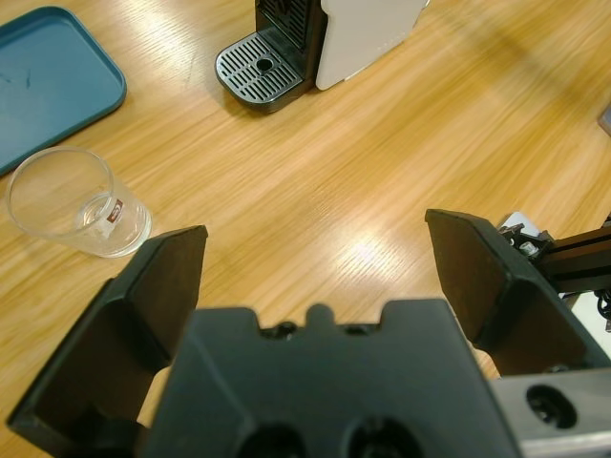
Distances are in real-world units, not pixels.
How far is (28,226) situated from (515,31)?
683 mm

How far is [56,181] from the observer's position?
0.237 meters

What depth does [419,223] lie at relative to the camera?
0.338m

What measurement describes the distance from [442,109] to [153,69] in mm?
366

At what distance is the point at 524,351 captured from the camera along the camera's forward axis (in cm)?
7.3

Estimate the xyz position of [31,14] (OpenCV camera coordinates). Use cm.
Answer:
(-32.2, -26.7, 29.9)

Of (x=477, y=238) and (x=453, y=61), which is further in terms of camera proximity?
(x=453, y=61)

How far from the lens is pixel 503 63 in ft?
1.398

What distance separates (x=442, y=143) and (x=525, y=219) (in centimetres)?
14.1

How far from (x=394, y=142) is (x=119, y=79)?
32.5 cm

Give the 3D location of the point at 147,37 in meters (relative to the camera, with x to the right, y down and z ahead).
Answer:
(-0.196, -0.251, 0.333)

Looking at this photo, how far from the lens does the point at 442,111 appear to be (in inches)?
15.10

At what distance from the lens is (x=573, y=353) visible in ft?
0.192

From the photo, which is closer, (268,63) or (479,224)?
(479,224)

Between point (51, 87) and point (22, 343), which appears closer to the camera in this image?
point (22, 343)

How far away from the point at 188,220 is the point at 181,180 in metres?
0.045

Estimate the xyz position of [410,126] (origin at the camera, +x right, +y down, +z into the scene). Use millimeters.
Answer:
(128, -157, 368)

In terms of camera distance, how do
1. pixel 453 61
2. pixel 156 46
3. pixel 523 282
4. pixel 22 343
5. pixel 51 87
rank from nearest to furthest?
pixel 523 282
pixel 22 343
pixel 51 87
pixel 156 46
pixel 453 61

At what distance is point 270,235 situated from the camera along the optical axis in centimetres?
30.4

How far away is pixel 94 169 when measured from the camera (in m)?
0.237

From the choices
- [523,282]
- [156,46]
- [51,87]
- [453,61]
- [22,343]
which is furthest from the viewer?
[453,61]

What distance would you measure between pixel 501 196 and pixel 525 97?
179 millimetres

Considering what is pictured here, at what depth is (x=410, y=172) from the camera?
0.352 meters
